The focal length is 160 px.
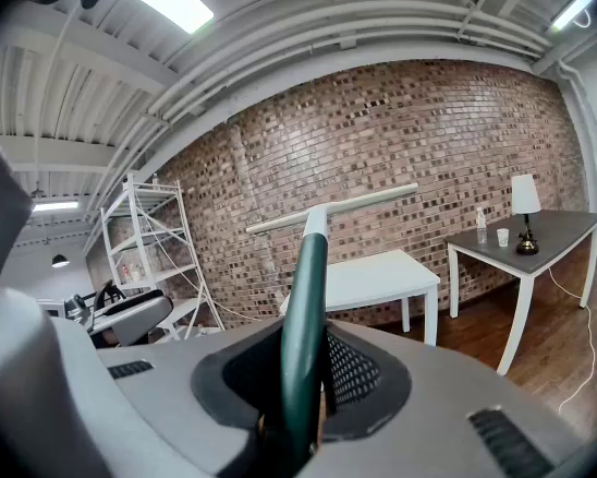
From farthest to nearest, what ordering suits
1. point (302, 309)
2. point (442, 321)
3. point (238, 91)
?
1. point (238, 91)
2. point (442, 321)
3. point (302, 309)

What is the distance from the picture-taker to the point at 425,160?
3.287 ft

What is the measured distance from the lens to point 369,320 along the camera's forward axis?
1.354 meters

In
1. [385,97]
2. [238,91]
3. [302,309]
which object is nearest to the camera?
[302,309]

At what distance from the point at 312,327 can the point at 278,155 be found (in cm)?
146.4

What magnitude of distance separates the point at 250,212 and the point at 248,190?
0.202 metres

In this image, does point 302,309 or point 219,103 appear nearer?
point 302,309

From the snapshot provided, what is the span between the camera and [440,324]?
1084 mm

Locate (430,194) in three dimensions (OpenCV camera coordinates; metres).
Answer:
(1.031, -0.335, 1.037)

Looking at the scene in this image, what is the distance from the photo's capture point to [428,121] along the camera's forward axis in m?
0.925

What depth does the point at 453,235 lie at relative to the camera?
102.5 centimetres

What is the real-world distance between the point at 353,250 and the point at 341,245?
4.19 inches

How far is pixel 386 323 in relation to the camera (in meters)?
1.315

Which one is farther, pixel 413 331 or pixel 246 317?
pixel 246 317

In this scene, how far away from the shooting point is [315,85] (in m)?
1.122

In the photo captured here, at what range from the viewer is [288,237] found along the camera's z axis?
1.416 metres

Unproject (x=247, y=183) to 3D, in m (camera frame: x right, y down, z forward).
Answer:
(-0.472, -0.505, 1.442)

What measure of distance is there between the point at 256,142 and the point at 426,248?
5.691ft

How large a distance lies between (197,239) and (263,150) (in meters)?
1.216

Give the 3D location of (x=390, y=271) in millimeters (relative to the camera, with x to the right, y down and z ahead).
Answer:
(547, 198, 896)

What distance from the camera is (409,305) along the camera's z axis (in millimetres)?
1225

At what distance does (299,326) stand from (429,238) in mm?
1445
